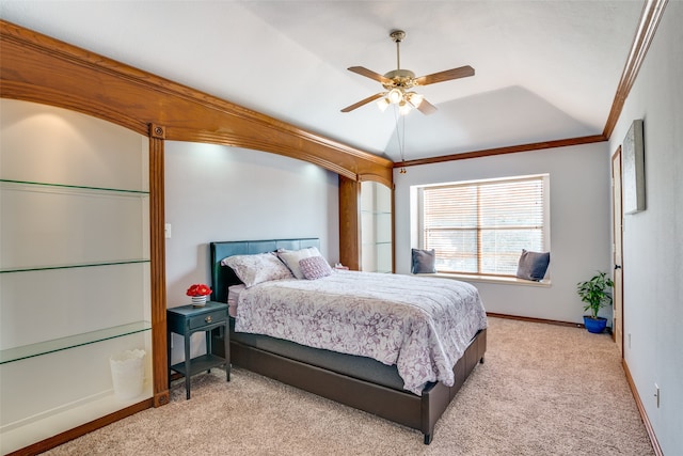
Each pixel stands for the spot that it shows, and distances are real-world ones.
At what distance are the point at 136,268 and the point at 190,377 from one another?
1.03 m

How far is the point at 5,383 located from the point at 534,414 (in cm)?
352

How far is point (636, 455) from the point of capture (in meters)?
2.06

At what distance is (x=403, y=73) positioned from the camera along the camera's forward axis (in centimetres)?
278

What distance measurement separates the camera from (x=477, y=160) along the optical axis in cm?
541

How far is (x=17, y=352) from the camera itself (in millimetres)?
2230

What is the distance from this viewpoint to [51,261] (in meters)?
2.44

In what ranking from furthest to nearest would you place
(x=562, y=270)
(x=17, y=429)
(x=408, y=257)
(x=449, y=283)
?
(x=408, y=257) > (x=562, y=270) > (x=449, y=283) > (x=17, y=429)

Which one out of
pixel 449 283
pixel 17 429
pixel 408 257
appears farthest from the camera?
pixel 408 257

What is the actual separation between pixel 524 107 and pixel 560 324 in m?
2.87

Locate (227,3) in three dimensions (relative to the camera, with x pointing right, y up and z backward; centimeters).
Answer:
(-82, 161, -255)

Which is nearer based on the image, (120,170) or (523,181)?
(120,170)

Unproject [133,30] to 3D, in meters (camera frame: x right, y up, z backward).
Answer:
(-1.43, 1.36, -2.45)

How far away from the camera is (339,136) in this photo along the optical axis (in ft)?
16.0

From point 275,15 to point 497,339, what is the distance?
13.3 ft

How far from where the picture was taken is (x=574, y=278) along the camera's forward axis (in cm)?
468

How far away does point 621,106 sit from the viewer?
3.26 metres

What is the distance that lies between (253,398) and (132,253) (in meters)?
1.47

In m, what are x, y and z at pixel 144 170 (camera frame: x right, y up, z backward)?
(-1.51, 0.44, -2.73)

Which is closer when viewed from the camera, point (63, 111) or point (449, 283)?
point (63, 111)

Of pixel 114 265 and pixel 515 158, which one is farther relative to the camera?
pixel 515 158

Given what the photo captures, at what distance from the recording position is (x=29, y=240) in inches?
92.2

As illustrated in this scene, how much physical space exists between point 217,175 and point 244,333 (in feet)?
5.31
